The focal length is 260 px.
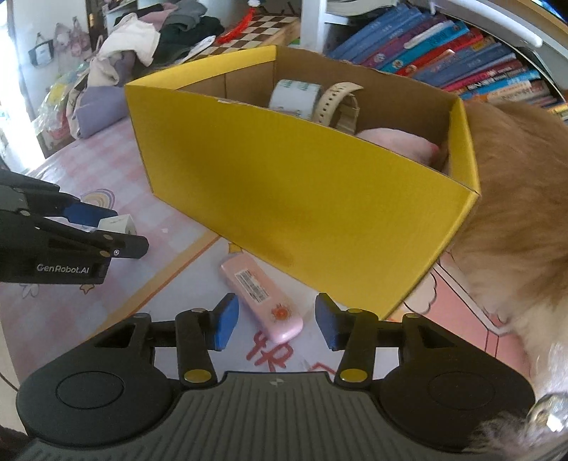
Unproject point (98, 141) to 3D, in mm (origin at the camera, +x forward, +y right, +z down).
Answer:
(336, -280, -151)

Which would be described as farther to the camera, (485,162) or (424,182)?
(485,162)

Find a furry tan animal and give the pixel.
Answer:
[514, 212]

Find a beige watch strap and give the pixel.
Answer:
(337,105)

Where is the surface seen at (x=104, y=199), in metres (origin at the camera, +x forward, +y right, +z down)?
(0.244, -0.185, -0.040)

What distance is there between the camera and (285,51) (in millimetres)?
276

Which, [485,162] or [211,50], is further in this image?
[211,50]

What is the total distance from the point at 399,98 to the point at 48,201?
34.7cm

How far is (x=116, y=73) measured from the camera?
380 millimetres

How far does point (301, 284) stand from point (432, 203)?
0.12 meters

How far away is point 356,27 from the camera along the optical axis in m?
0.41

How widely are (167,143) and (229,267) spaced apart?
0.329 feet

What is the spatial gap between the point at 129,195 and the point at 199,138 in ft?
0.48

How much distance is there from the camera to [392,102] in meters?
0.24

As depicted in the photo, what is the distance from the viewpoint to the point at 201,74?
21.4 cm

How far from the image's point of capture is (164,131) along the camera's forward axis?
0.542ft

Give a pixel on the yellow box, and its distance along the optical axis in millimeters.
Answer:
(284, 198), 142 millimeters

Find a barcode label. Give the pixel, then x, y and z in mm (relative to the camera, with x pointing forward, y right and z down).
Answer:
(262, 294), at (168, -7, 38)

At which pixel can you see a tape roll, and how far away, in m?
(292, 95), 0.245 m

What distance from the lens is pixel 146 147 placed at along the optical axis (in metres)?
0.19

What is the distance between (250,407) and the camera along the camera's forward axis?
4.6cm

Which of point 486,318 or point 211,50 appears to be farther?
point 211,50
